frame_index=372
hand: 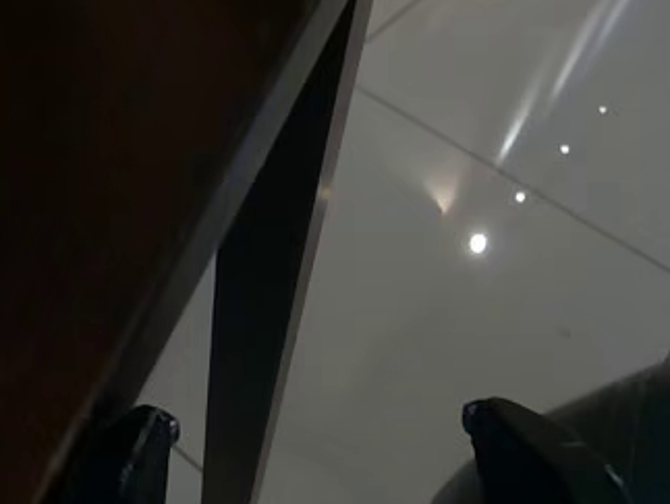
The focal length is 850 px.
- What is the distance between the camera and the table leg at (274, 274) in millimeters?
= 382
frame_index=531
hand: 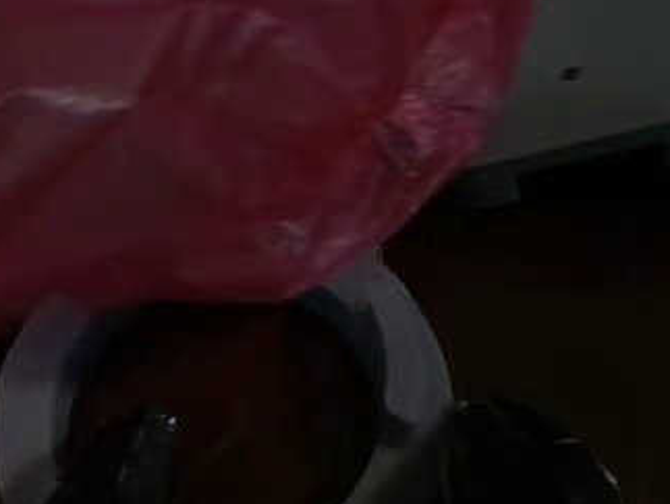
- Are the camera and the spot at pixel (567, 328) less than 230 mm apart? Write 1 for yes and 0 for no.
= 1
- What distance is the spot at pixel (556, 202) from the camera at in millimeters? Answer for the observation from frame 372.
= 946
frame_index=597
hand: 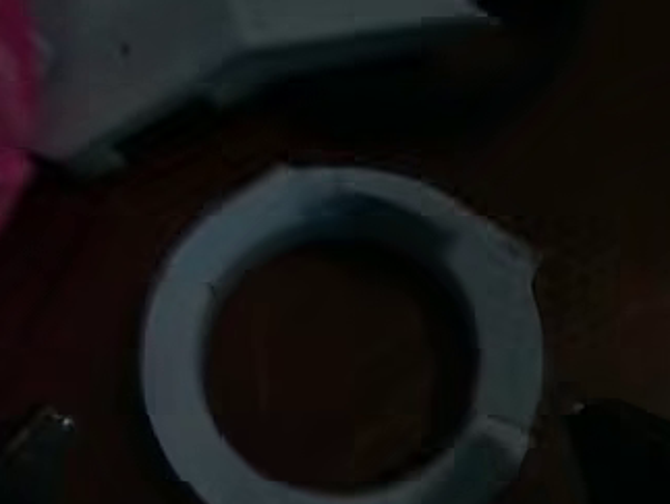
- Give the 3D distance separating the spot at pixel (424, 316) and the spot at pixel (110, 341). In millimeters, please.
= 51
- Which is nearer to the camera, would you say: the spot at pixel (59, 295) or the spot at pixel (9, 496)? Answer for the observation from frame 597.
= spot at pixel (9, 496)
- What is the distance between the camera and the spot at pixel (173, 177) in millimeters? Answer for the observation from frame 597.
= 146
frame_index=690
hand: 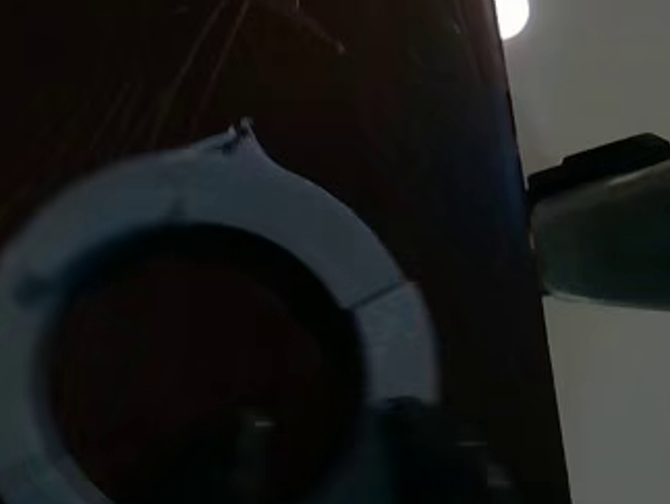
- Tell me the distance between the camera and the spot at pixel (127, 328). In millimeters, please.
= 119
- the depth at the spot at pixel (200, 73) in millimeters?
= 125
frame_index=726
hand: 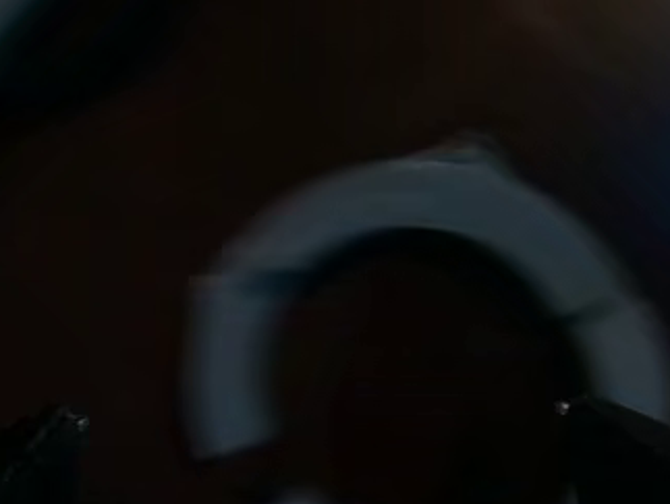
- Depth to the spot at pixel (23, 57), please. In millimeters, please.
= 134
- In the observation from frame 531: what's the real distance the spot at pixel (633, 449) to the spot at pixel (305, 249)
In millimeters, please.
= 54
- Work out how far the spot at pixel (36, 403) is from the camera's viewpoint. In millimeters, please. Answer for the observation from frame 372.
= 87
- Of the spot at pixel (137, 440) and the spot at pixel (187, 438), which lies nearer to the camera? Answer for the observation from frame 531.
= spot at pixel (137, 440)
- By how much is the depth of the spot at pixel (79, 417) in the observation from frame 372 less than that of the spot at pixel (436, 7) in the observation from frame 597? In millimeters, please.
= 60
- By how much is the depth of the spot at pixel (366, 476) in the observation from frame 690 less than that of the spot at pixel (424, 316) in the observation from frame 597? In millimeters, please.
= 24
